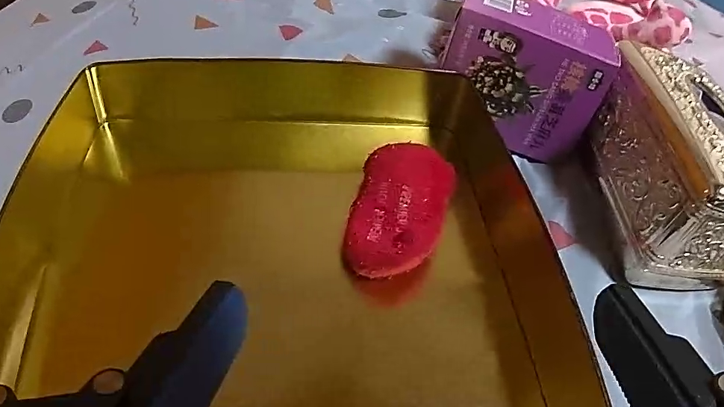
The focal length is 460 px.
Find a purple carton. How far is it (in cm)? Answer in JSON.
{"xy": [541, 70], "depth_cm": 30.5}
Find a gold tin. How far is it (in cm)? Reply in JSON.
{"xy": [694, 188], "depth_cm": 23.2}
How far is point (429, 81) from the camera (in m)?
0.321
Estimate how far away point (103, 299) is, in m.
0.194
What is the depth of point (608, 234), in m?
0.308
